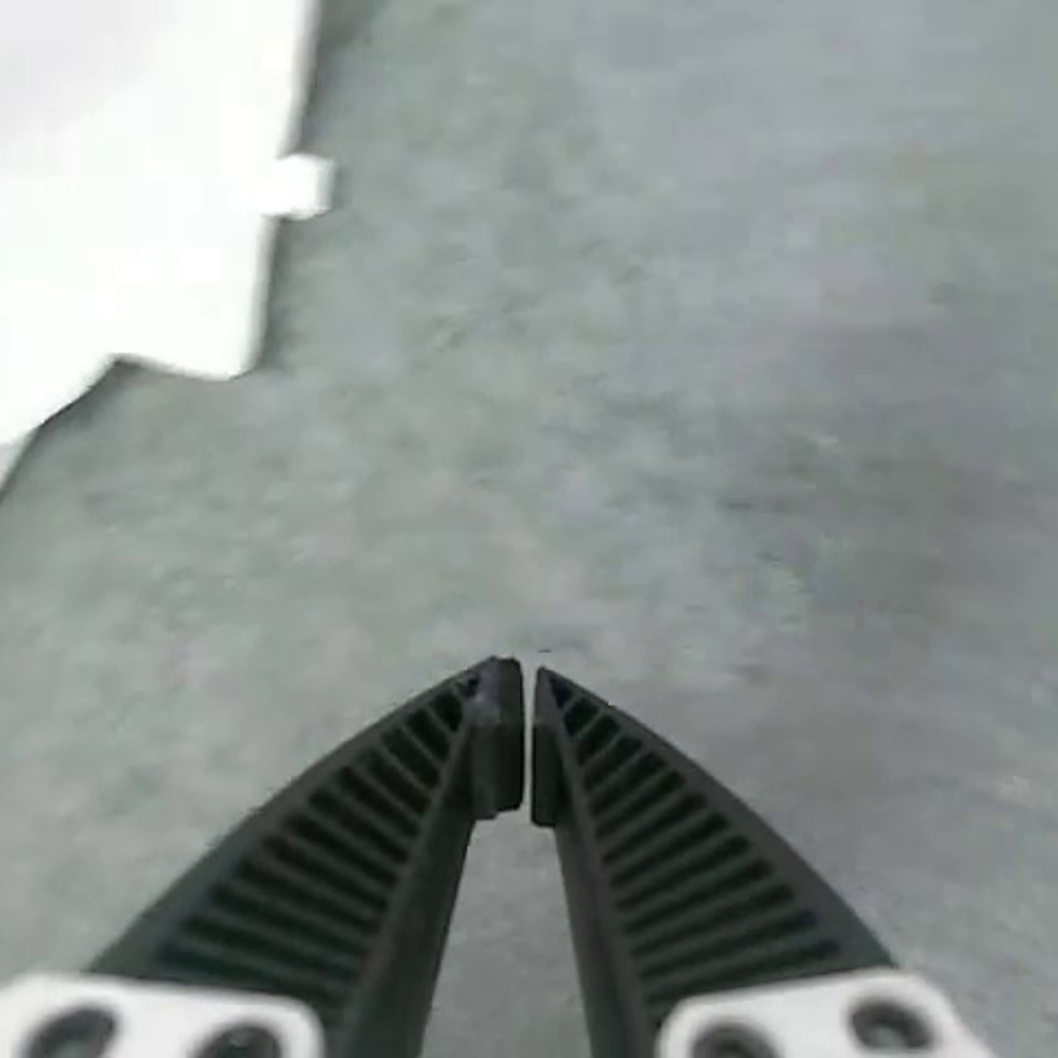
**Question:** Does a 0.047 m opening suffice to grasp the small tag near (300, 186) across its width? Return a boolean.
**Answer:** True

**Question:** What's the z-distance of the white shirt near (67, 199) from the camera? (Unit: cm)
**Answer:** 26.2 cm.

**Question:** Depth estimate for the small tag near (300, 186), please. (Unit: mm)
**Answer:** 274 mm.

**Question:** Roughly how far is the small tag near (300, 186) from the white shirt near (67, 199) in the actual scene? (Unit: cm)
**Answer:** 5.9 cm.

